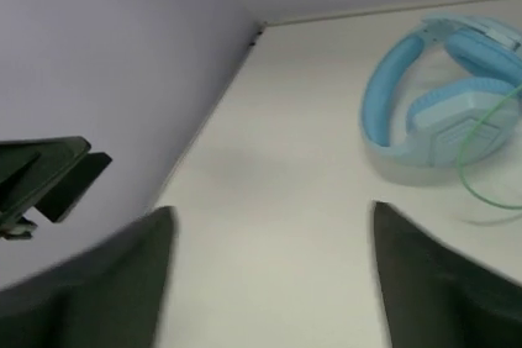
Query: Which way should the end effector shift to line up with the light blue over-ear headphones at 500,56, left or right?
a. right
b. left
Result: a
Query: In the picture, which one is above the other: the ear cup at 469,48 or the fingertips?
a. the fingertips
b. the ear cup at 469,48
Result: b
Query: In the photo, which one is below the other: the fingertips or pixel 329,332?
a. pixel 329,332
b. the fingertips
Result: a
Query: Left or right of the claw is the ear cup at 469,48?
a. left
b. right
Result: b
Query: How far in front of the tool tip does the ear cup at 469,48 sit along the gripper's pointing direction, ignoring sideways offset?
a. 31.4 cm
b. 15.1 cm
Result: a
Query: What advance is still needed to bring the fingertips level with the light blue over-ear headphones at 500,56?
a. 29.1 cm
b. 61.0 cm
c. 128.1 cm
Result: a
